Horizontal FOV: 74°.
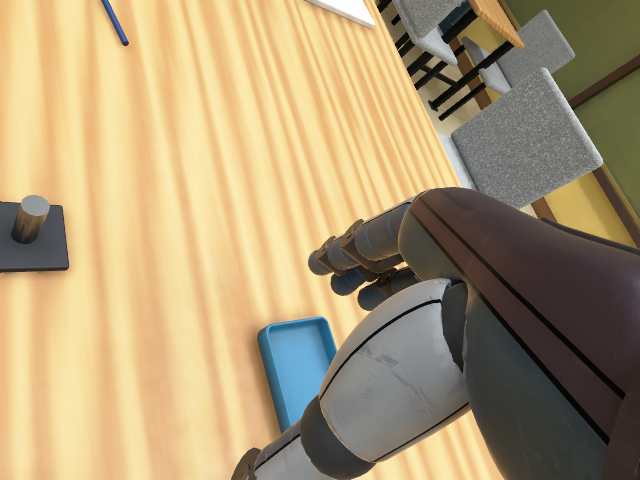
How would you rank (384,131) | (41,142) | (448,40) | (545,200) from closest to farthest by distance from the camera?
(41,142) < (384,131) < (448,40) < (545,200)

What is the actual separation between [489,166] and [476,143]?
12.1 centimetres

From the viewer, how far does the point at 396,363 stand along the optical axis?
0.076m

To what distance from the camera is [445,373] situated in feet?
0.238

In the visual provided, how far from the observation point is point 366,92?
35.04 inches

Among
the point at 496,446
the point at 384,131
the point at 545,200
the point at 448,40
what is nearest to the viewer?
the point at 496,446

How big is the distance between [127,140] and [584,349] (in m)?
0.483

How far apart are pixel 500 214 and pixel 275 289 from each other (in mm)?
419

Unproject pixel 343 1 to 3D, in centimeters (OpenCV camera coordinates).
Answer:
(5.5, -55.6, 99.1)

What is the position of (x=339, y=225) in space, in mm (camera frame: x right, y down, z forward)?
(29, -21, 625)

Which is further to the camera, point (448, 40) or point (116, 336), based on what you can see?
point (448, 40)

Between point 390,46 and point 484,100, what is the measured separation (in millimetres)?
3413

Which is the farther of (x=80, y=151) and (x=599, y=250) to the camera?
(x=80, y=151)

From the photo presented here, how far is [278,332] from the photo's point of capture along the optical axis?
0.463m

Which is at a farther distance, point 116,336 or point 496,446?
point 116,336

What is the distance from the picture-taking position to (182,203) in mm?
463

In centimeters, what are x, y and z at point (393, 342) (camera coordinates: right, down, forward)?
(1.3, 1.9, 7.7)

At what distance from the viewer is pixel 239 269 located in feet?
1.549

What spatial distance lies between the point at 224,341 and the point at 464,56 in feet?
14.999

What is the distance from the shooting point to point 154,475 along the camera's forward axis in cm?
33.0

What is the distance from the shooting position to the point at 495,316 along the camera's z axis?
64mm

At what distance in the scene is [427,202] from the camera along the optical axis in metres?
0.108

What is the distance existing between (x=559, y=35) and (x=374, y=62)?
9.066ft
